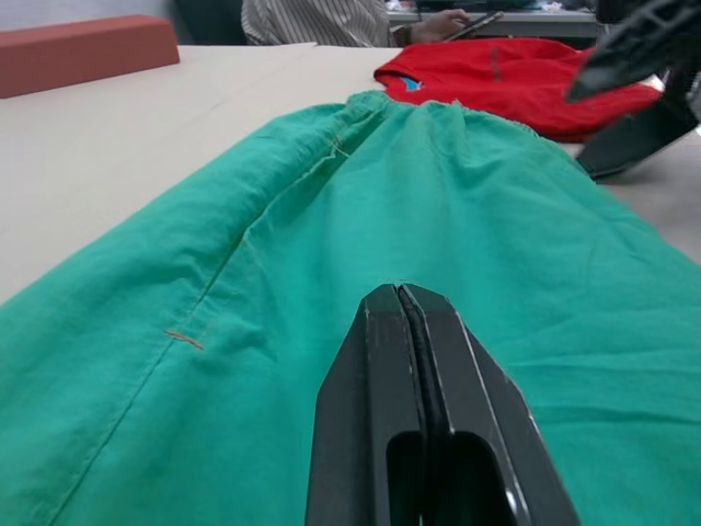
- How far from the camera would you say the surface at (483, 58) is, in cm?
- 44.7 centimetres.
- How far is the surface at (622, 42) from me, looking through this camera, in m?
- 0.192 metres.
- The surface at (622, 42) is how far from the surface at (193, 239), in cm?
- 20.3 centimetres.
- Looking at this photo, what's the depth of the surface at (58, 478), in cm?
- 7.9 centimetres.
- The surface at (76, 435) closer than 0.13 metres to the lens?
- Yes.
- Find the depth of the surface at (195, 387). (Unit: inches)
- 3.8 inches.
